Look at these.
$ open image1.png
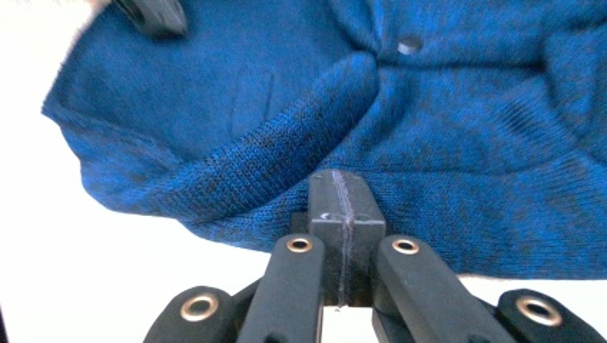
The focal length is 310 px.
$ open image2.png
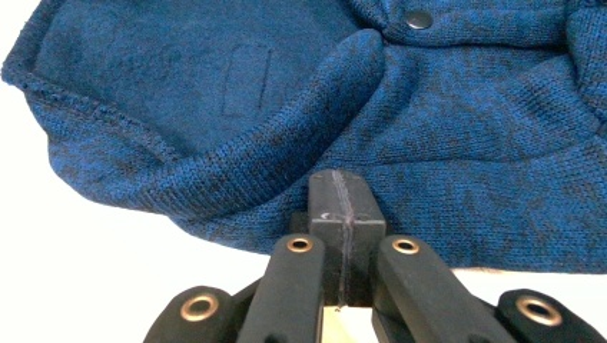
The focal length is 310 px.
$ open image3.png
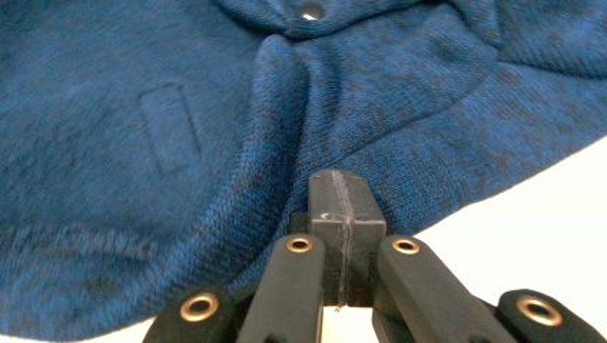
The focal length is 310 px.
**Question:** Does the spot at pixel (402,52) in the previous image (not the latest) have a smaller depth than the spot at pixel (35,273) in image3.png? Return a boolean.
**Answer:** false

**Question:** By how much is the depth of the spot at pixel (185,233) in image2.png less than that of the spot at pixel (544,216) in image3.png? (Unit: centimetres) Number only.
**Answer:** 2.5

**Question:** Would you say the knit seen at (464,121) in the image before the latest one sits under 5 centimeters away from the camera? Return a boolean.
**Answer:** false

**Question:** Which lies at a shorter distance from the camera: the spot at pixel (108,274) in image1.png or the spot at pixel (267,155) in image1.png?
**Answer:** spot at pixel (267,155) in image1.png

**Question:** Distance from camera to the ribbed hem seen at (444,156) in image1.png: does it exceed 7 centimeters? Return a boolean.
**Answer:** true

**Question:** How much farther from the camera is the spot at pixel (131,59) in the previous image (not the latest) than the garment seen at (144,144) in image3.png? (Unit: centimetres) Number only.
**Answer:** 2.6

